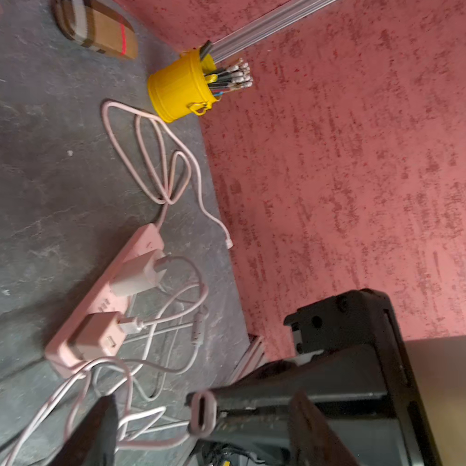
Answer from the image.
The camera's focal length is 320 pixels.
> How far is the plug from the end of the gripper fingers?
roughly 2.5 centimeters
